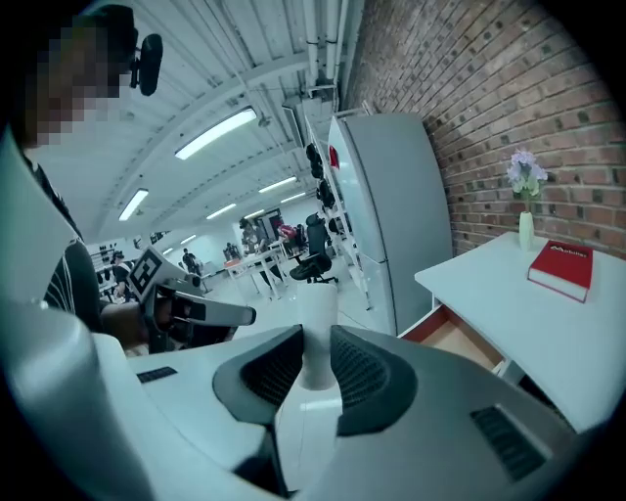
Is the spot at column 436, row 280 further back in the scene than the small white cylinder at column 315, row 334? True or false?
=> true
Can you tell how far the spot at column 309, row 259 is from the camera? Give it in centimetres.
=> around 198 centimetres
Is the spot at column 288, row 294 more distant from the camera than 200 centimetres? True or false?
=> true
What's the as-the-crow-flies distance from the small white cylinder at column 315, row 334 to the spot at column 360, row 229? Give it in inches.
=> around 39 inches
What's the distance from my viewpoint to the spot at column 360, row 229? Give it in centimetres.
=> around 101 centimetres
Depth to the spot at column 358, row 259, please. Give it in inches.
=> around 55 inches
